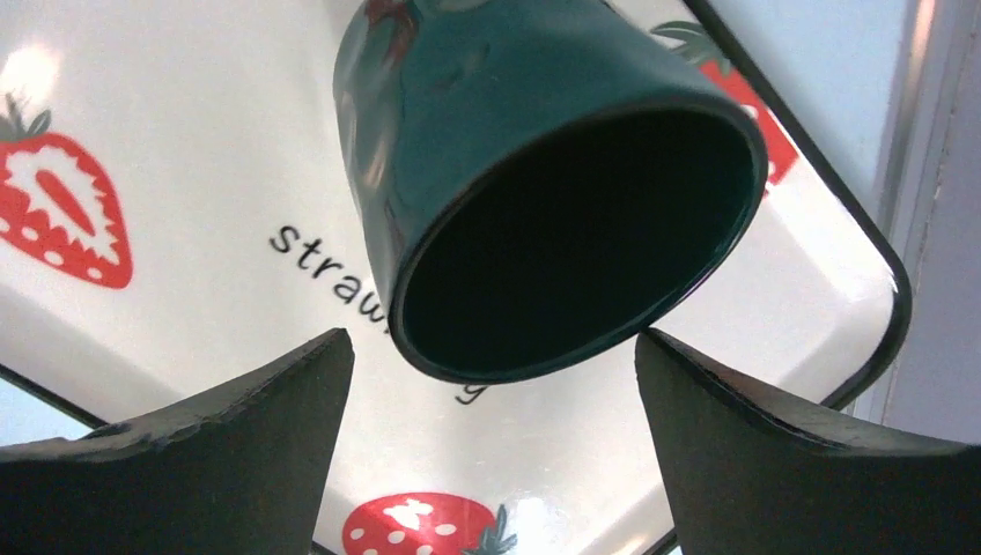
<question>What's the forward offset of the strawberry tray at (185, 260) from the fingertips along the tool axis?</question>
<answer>0.042 m</answer>
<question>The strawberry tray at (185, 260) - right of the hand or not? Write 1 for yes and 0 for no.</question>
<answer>0</answer>
